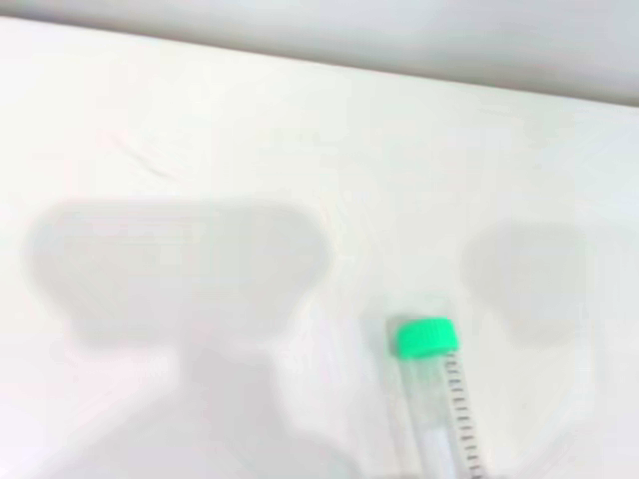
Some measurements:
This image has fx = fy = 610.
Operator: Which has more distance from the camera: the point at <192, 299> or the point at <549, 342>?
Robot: point at <549, 342>
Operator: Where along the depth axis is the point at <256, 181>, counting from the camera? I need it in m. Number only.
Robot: 0.245
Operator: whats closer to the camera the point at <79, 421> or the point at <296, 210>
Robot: point at <79, 421>
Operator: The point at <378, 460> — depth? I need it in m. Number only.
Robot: 0.213
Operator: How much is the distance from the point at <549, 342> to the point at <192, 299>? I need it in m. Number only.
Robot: 0.147
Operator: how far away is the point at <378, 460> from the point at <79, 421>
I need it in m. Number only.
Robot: 0.100
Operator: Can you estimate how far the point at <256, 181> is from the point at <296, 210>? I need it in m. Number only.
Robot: 0.020
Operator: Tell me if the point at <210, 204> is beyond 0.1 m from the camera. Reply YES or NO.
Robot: YES
